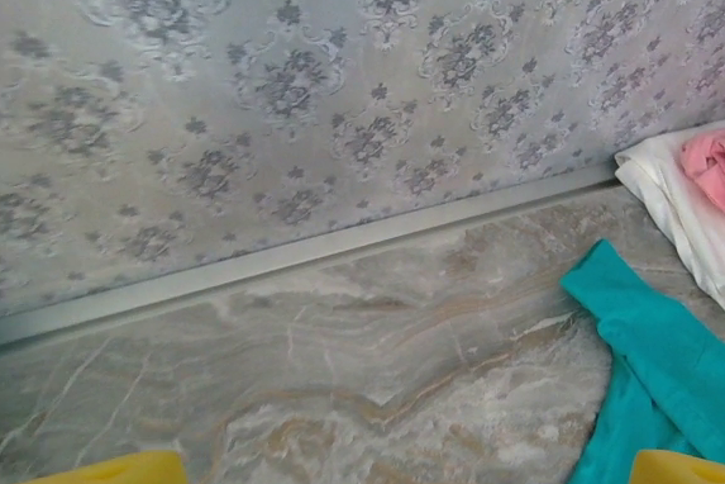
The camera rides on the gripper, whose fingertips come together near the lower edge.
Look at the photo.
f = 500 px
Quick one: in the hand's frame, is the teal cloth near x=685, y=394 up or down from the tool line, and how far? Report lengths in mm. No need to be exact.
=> down 186 mm
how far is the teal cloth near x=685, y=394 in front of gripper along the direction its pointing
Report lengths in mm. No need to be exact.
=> roughly 271 mm
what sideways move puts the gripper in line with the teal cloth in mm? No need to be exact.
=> right 236 mm
